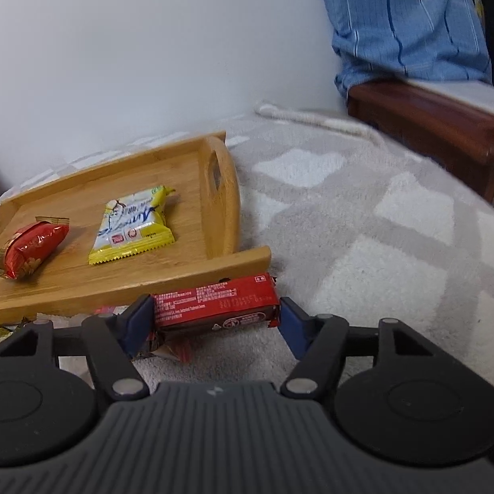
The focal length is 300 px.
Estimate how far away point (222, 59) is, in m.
0.58
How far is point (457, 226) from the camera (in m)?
0.20
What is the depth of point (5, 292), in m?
0.24
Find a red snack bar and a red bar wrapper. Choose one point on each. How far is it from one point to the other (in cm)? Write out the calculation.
Red snack bar: at (240, 301), depth ≈ 13.4 cm
Red bar wrapper: at (36, 240), depth ≈ 24.7 cm
Gap in the image plane ≈ 18.3 cm
Depth gap = 24.7 - 13.4 = 11.3 cm
Straight-line distance = √(gap in the image plane² + depth gap²) = √(18.3² + 11.3²) = 21.5 cm
